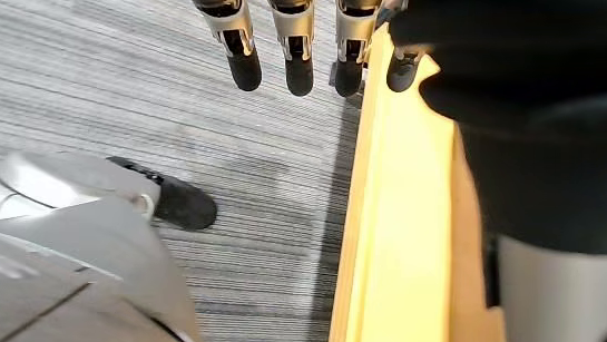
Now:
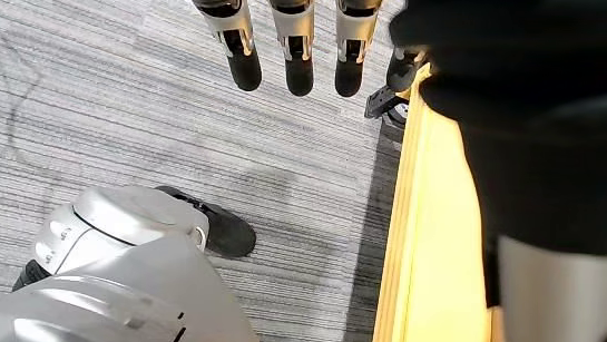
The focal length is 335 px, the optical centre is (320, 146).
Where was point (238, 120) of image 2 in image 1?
[194, 89]
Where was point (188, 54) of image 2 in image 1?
[134, 17]
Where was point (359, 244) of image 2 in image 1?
[325, 212]
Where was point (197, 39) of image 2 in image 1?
[143, 2]
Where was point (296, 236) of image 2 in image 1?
[261, 206]
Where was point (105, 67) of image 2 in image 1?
[41, 33]
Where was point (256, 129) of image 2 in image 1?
[214, 98]
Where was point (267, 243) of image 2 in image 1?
[230, 214]
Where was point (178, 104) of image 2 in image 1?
[126, 71]
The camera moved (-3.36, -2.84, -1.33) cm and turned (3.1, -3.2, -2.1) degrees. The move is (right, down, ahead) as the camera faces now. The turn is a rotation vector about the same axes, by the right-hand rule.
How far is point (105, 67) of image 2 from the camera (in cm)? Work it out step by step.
Same point in image 1: (41, 33)
Lens distortion: small
With the camera's turn undone = (41, 33) rotated by (-3.1, 3.2, 2.1) degrees = (79, 48)
Shift in x = 79 - 105 = -26 px
Pixels from centre = 79 - 320 = -241 px
Depth = (focal length * move right - pixels from centre * move ahead) / shift = (335 * (-3.36) - (-241) * (-1.33)) / (-26) = (-1125.6 - 320.53) / (-26) = -1446.13 / (-26) = 55.6 cm
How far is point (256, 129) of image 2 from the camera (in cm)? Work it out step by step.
Same point in image 1: (214, 98)
Lens distortion: small
With the camera's turn undone = (214, 98) rotated by (-3.1, 3.2, 2.1) degrees = (236, 114)
Shift in x = 236 - 256 = -20 px
Pixels from centre = 236 - 320 = -84 px
Depth = (focal length * move right - pixels from centre * move ahead) / shift = (335 * (-3.36) - (-84) * (-1.33)) / (-20) = (-1125.6 - 111.72) / (-20) = -1237.32 / (-20) = 61.9 cm
